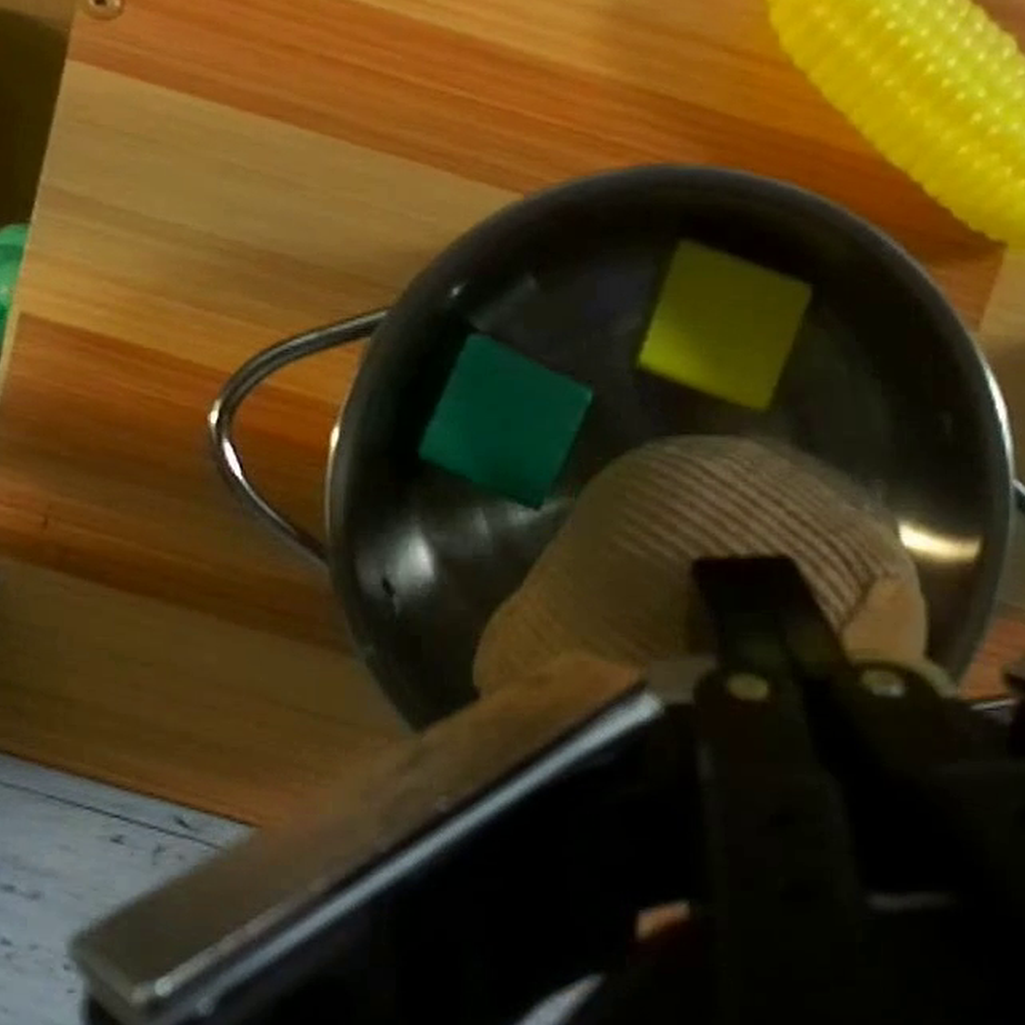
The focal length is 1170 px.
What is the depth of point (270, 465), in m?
0.305
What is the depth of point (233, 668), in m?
0.313
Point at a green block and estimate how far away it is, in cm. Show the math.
Position in the image: (506, 420)
Endpoints: (443, 392), (567, 454)
Size in pixels = √((567 − 443)² + (454 − 392)²) = 139 px
Actual size ≈ 2.7 cm
Depth = focal length × actual size ÷ size in pixels = 1170 × 2.7 ÷ 139 = 22.7 cm
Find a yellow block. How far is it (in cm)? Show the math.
Position in the image: (724, 326)
Endpoints: (655, 302), (790, 352)
Size in pixels = √((790 − 655)² + (352 − 302)²) = 144 px
Actual size ≈ 2.9 cm
Depth = focal length × actual size ÷ size in pixels = 1170 × 2.9 ÷ 144 = 23.6 cm
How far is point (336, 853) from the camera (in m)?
0.097
